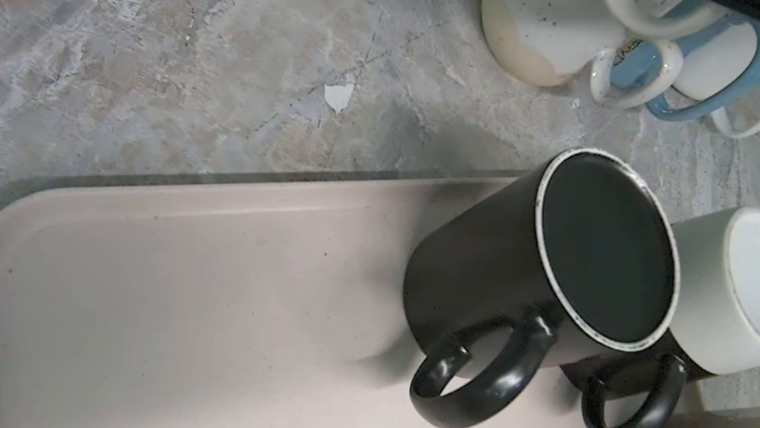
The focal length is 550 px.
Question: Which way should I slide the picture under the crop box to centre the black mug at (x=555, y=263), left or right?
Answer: Left

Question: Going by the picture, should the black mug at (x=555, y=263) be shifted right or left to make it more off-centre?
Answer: Right

